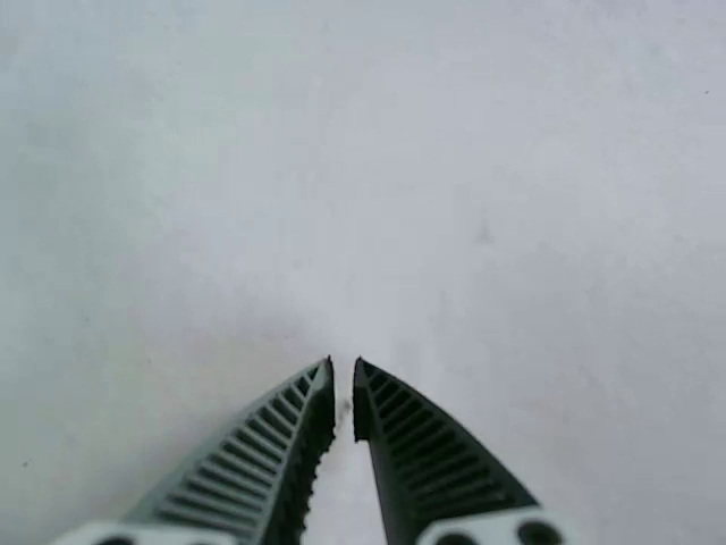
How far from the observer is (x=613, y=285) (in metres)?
0.183

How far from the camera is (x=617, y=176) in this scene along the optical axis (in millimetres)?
200

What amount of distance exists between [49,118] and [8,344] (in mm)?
85

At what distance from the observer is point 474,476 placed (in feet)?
0.291

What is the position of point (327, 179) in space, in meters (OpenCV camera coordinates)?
(-0.013, -0.035, 0.189)

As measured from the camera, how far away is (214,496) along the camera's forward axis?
0.283ft

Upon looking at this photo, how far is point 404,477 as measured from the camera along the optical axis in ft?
0.296

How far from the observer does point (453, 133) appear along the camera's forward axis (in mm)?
201

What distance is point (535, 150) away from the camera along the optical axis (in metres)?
0.201

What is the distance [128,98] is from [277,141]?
5.9cm

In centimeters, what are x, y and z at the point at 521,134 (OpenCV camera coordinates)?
(6.3, -5.5, 20.4)

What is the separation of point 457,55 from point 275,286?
0.126m

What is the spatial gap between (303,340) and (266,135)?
0.262 ft

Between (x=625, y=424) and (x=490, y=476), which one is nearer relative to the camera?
(x=490, y=476)

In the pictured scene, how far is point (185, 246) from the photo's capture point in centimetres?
17.8

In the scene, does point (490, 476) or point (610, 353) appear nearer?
point (490, 476)

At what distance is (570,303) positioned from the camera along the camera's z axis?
179mm

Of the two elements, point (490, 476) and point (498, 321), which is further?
point (498, 321)

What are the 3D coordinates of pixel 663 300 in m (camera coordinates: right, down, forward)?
(0.107, 0.009, 0.183)

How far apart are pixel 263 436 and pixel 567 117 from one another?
0.177 meters

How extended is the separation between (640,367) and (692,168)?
0.090 m
